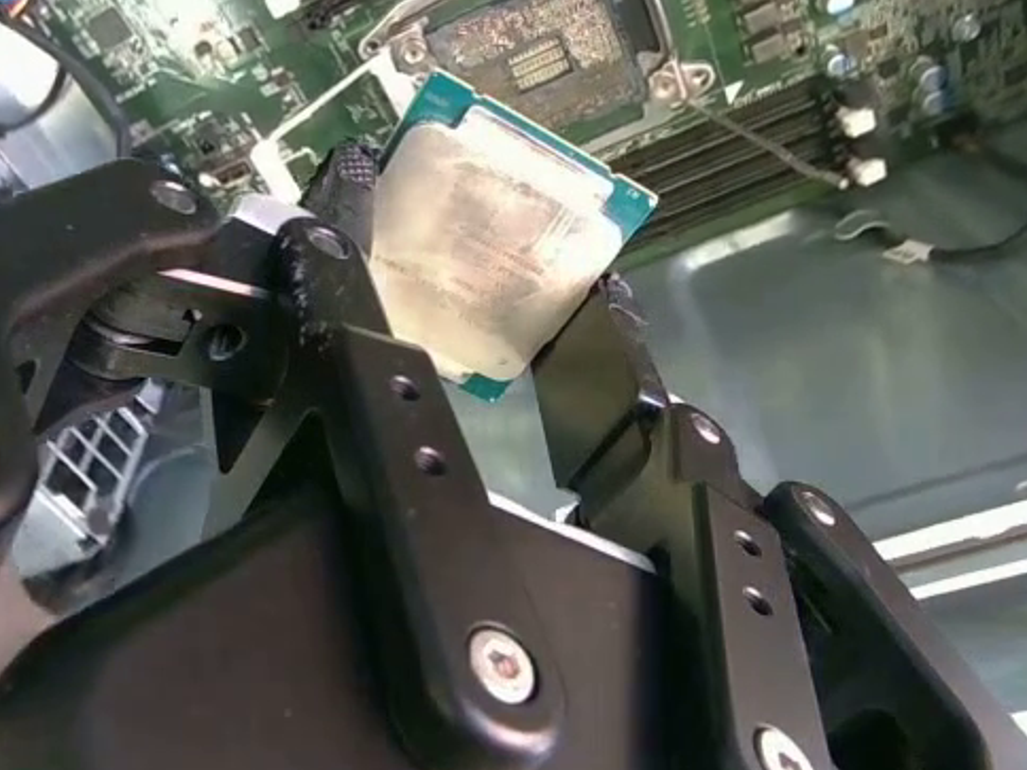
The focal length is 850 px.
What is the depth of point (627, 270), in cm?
32.3
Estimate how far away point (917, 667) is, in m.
0.090
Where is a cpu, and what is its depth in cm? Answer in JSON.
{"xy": [495, 236], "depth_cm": 14.1}
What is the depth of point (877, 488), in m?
0.211
